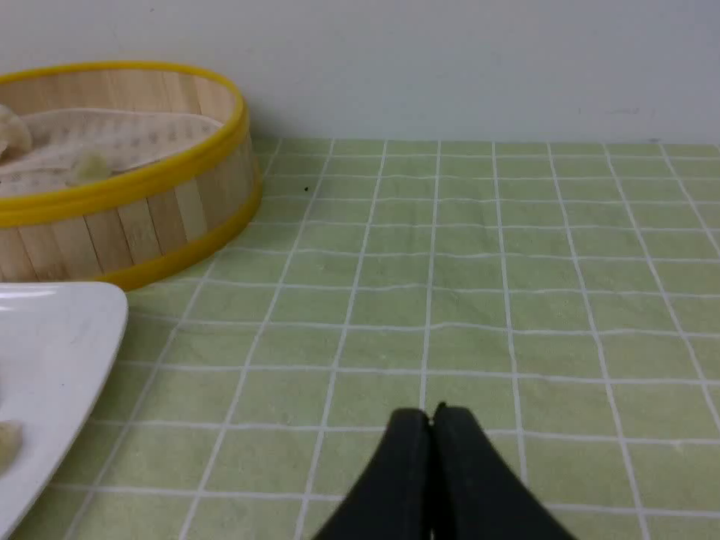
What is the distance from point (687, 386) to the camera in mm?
336

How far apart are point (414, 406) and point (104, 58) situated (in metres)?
0.462

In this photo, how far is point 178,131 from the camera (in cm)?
58.1

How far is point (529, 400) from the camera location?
337 millimetres

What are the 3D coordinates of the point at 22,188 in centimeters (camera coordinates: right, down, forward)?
(-24.9, -6.0, 52.7)

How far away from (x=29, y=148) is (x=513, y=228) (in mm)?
392

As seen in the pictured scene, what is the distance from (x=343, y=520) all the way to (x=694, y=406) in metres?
0.297

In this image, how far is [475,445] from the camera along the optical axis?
0.320 feet

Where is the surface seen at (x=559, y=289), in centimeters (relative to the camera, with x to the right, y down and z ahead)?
(12.4, 1.2, 41.5)

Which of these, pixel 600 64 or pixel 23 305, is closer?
pixel 23 305

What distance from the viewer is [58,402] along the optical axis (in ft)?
1.185

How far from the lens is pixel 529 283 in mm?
422

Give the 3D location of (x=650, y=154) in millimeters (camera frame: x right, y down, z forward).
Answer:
(245, -98, 562)

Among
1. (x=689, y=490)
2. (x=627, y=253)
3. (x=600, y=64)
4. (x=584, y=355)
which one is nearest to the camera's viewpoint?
(x=689, y=490)

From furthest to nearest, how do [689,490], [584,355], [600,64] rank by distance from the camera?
[600,64] > [584,355] > [689,490]

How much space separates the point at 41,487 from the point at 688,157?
515 millimetres

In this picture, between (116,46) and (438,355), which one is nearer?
(438,355)

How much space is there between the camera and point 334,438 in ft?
1.077

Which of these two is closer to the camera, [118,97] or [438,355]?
[438,355]

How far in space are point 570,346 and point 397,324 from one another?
9.9 centimetres

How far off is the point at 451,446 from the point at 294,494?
8.77 inches

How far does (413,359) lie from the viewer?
1.217 feet

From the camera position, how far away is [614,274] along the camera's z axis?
42.3 cm
